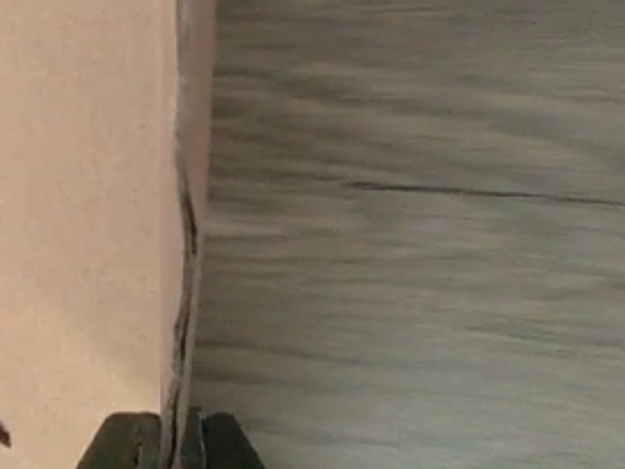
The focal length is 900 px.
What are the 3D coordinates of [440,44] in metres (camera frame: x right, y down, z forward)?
(0.038, -0.058, 0.279)

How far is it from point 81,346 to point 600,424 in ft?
0.505

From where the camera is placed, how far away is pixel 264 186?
0.284 metres

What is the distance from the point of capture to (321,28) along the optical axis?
28.3 cm

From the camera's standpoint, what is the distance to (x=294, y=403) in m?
0.281

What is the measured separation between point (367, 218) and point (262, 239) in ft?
0.108

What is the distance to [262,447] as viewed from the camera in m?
0.282

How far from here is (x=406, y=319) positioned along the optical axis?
0.278 metres

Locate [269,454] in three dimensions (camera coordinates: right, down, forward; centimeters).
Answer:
(-1.4, 6.6, 28.1)

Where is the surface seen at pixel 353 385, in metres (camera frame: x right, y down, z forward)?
(0.011, 0.045, 0.279)

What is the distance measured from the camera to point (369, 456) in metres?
0.278

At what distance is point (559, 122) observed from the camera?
0.900 ft

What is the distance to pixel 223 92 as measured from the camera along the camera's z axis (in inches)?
11.28

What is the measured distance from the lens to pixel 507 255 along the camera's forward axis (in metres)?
0.275

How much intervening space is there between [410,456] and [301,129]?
102mm

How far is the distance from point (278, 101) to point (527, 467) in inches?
5.06
